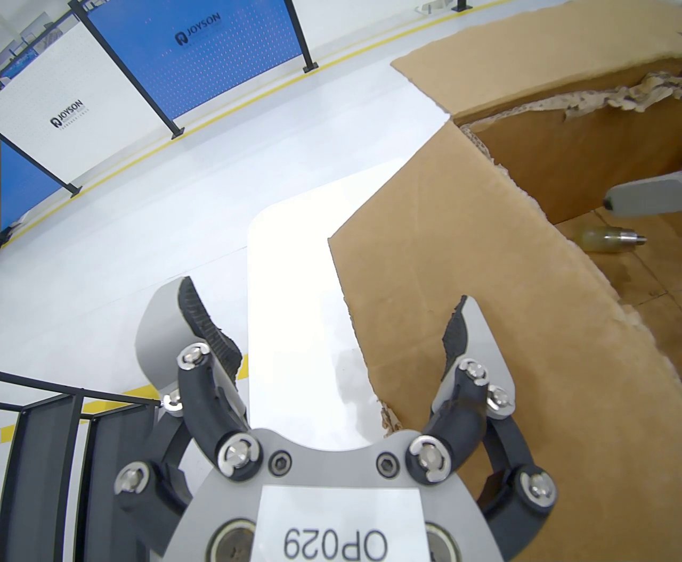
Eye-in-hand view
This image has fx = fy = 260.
Could you figure out which of the surface at [225, 59] and the table @ [289, 277] is farther away?
Answer:
surface at [225, 59]
whether the surface at [151, 275] is farther from the viewer than the surface at [295, 366]
True or false?
Answer:
true
Would you say the surface at [202, 435] sits under 0.1 m away from the camera? True or false?
Answer:
true
What is the distance between the camera and the surface at [334, 48]? Give it in metres. No need to be exact. Number only.
Answer:
2.2
What's the camera's distance to the surface at [230, 118]? Give it in metres. No need to be exact. Number only.
Answer:
2.2
How much distance lies between the surface at [295, 366] and the table @ [289, 277], point to point? Give it in metres. No need to be exact. Number only.
Answer:
0.1
